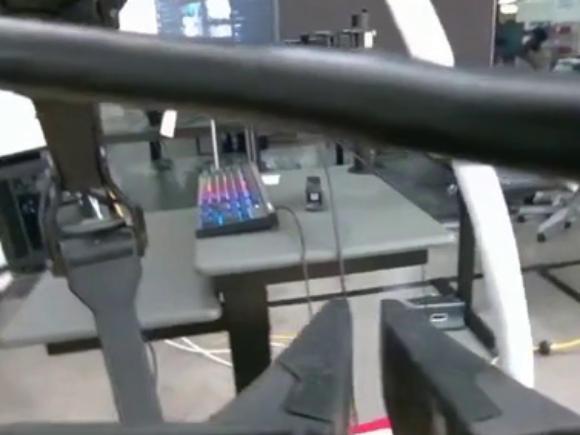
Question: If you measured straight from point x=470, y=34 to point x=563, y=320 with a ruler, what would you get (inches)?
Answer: 73.3 in

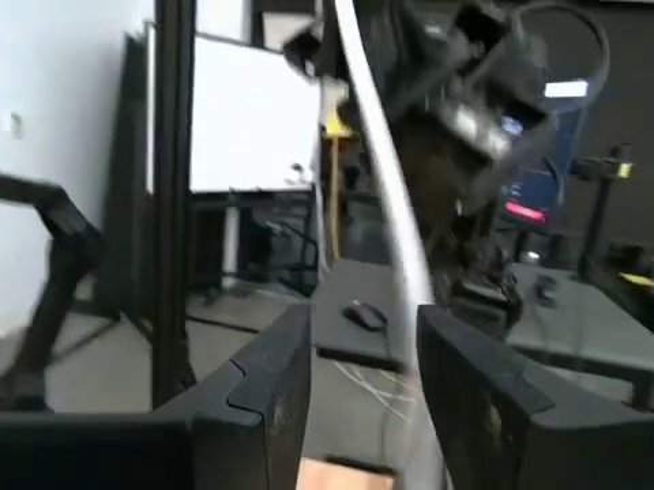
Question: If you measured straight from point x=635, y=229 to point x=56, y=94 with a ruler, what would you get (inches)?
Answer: 148.3 in

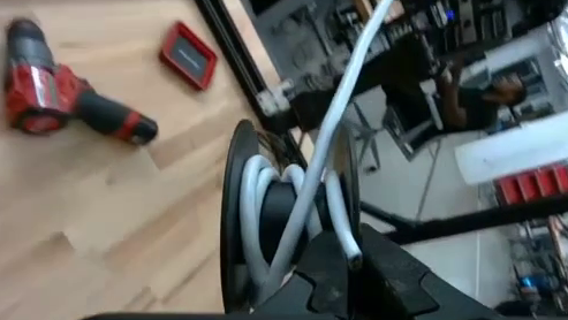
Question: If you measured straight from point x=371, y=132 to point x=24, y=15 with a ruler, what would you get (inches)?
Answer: 105.7 in

